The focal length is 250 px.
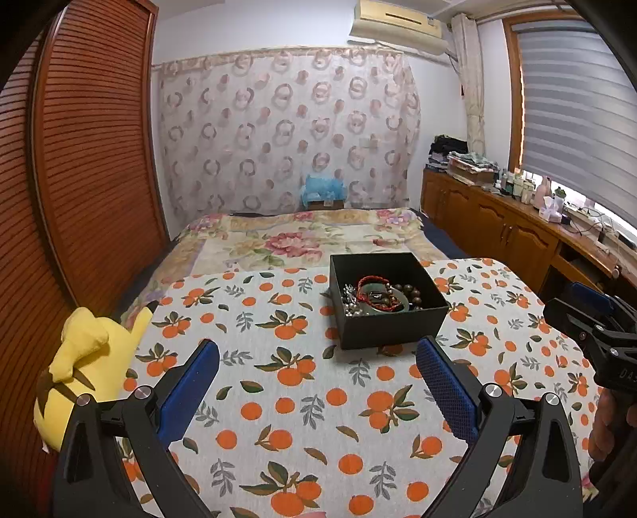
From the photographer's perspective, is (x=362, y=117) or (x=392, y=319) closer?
(x=392, y=319)

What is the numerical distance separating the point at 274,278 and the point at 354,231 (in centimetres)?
96.0

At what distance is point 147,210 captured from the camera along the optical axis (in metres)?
0.961

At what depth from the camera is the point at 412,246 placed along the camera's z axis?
3.749 feet

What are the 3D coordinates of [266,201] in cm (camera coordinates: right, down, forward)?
(-46.0, -61.8, 207.2)

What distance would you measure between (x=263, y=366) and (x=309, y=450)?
11.0 centimetres

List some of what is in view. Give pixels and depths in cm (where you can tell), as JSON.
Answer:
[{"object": "plush yellow toy", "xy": [85, 370]}, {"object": "table", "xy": [287, 398], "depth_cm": 22.5}, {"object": "red braided cord bracelet", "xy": [372, 288]}, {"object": "glittery silver chain", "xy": [350, 300]}]

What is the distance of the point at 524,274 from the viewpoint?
1.069 meters

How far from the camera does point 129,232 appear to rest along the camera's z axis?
812mm

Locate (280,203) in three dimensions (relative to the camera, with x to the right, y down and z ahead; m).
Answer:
(-0.332, -0.601, 2.109)

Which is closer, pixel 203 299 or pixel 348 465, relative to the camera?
pixel 348 465

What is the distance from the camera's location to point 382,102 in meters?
1.701

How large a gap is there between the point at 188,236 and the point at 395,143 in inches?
71.54

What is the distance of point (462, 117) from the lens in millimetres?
1746

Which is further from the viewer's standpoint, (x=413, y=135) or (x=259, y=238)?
(x=413, y=135)

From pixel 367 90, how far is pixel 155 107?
6.079 feet

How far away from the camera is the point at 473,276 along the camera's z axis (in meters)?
0.403

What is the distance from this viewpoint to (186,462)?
0.151 m
